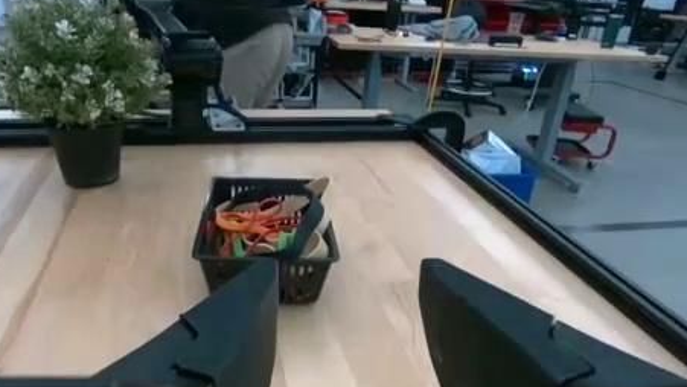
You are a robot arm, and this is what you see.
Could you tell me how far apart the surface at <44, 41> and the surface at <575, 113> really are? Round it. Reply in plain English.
Around 332 centimeters, point to point.
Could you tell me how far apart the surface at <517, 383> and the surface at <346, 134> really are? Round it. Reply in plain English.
Around 74 centimeters, point to point.
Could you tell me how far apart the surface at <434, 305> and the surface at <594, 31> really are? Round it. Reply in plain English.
Around 368 centimeters, point to point.
